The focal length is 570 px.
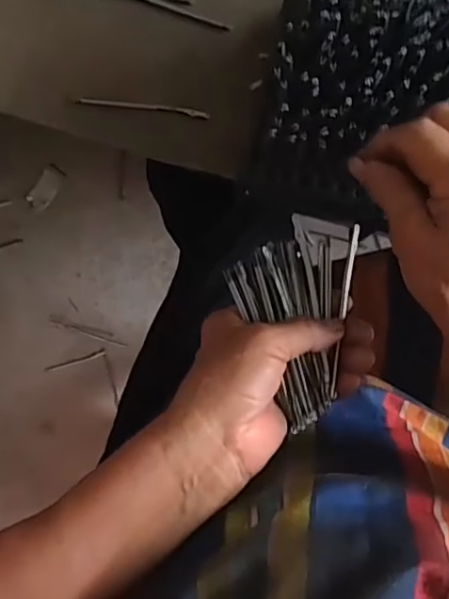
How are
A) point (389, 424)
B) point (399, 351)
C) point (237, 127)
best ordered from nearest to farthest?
point (389, 424), point (237, 127), point (399, 351)

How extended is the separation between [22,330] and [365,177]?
2.591 ft

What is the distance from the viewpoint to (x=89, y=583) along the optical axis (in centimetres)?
28.2

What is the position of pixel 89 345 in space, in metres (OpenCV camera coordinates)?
(-0.224, 0.077, 0.964)

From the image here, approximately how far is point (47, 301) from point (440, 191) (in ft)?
2.62

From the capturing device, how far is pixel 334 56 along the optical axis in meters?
0.33

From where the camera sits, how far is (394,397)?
42.0 cm

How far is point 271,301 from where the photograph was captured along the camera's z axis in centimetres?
33.9

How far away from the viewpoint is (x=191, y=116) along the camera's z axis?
45.6 centimetres

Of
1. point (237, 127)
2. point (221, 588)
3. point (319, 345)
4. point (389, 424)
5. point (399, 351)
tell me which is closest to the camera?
point (221, 588)

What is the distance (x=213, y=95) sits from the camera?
1.493 ft

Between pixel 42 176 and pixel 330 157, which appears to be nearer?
pixel 330 157

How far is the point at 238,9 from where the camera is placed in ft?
1.48

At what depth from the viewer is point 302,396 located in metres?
0.34

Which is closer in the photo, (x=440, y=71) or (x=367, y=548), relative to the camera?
(x=367, y=548)

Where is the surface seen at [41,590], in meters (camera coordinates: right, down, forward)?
(-0.088, 0.140, 0.274)

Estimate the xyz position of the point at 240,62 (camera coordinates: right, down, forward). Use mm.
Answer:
(13, -183, 453)

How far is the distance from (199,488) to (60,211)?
29.47 inches

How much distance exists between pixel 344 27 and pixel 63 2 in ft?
0.77

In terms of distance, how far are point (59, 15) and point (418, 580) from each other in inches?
17.59

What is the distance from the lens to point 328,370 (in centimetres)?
34.3

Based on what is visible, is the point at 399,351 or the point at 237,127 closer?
the point at 237,127

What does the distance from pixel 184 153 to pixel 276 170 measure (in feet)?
0.36
